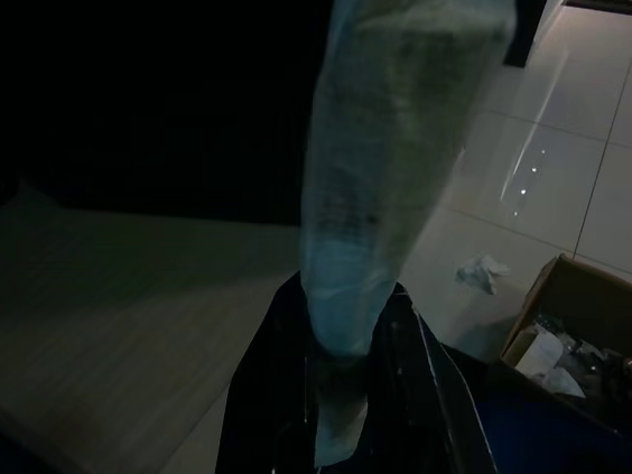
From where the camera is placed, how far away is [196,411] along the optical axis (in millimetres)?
789

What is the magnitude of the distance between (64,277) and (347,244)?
1.081m

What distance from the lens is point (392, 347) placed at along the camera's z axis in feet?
0.234

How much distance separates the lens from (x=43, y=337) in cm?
88.4

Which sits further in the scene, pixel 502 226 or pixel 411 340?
pixel 502 226

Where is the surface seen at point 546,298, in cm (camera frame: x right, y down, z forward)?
(44.9, 12.0, 86.6)

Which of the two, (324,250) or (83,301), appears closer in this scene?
(324,250)

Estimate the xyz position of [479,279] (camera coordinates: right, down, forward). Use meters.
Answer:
(0.355, 0.093, 0.970)

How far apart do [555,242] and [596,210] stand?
171 millimetres

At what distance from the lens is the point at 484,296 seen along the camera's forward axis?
94.1 centimetres

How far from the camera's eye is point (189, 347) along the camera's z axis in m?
0.865

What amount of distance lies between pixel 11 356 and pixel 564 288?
107.7 cm

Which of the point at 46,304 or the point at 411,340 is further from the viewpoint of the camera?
the point at 46,304

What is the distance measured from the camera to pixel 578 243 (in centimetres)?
102.6

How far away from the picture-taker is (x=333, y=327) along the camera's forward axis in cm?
7.0

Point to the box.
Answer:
(589, 309)

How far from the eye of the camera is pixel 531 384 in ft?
2.143

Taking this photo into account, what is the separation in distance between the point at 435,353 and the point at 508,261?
3.329 feet
